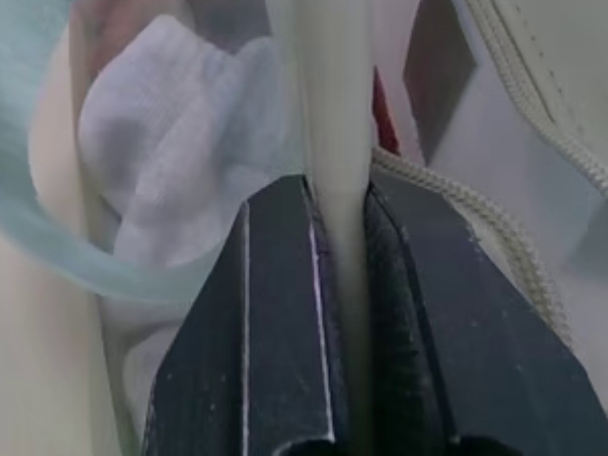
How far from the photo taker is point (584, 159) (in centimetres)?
10.4

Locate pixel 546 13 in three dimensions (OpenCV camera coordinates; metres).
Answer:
(0.037, -0.033, 0.123)

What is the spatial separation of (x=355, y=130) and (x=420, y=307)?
0.03m

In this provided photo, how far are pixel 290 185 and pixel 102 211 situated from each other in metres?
0.14

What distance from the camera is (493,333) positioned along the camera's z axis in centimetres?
6.6

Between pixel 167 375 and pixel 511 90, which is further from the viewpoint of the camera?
pixel 511 90

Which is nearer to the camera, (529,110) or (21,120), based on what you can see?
(529,110)

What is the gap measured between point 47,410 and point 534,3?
0.15 m

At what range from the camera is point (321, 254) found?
0.243 ft

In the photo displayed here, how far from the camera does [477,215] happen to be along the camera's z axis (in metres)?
0.09

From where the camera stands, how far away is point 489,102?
0.396 ft

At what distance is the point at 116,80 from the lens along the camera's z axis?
195 millimetres

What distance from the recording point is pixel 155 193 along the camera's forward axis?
0.18 meters

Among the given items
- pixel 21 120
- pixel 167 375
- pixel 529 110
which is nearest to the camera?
pixel 167 375

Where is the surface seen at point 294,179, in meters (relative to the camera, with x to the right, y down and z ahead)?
(-0.001, -0.005, 0.085)

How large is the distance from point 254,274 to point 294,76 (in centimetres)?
3.2

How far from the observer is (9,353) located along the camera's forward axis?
20.2cm

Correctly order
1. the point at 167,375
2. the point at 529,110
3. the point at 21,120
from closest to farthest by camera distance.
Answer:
the point at 167,375 < the point at 529,110 < the point at 21,120

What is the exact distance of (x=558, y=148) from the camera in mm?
107

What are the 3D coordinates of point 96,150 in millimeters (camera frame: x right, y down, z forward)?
(-56, -21, 212)

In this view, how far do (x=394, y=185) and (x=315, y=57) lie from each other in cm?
1.7

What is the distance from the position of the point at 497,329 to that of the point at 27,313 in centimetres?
16.8

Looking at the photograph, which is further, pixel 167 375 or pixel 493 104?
pixel 493 104
